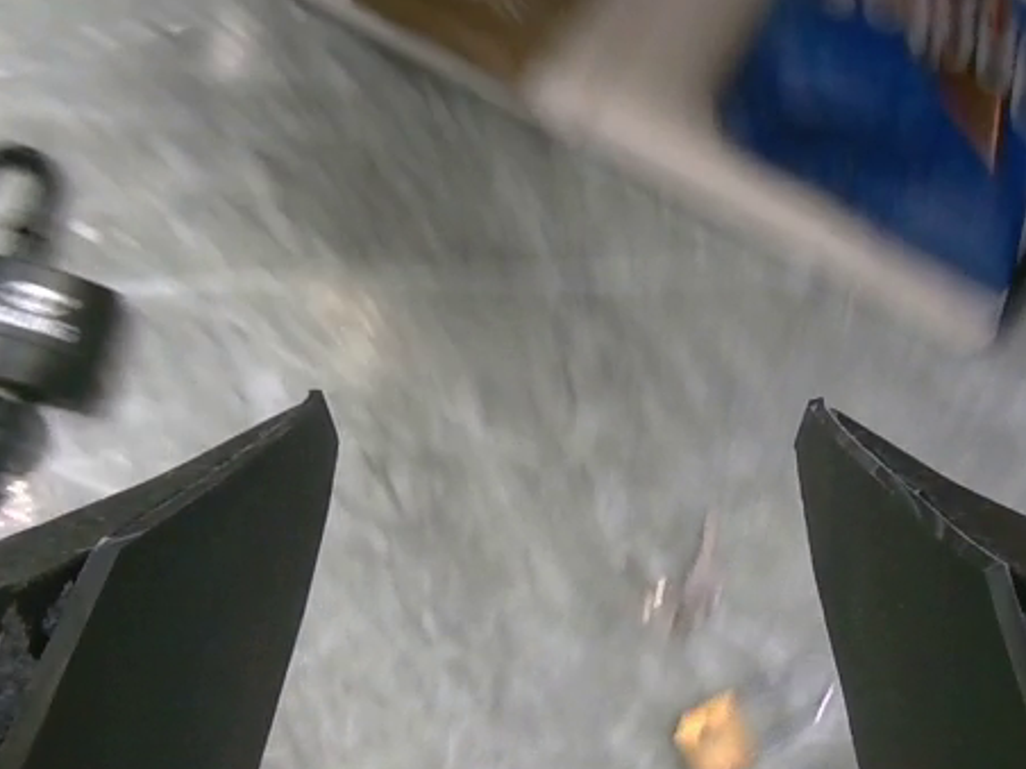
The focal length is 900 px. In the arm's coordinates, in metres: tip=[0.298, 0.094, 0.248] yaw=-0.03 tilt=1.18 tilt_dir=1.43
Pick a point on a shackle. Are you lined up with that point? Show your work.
Shackle: pixel (39, 223)
Going straight down, the gripper lands at: (445, 525)
Gap right in the picture ≈ -0.174 m
Gap up in the picture ≈ 0.119 m
Picture right, in the arm's axes = (cos(yaw), sin(yaw)) = (cos(-0.03), sin(-0.03)) = (1.000, -0.030)
Picture up, in the arm's axes = (-sin(yaw), cos(yaw)) = (0.030, 1.000)
Move = gap right × picture right + gap up × picture up = -0.174 × (1.000, -0.030) + 0.119 × (0.030, 1.000) = (-0.170, 0.124) m
Target = tip + move = (0.298, 0.094) + (-0.170, 0.124) = (0.128, 0.218) m
Length of the move = √((-0.170)² + 0.124²) = 0.210 m
Lined up (within 0.02 m)? 0.210 ≥ 0.02, so no
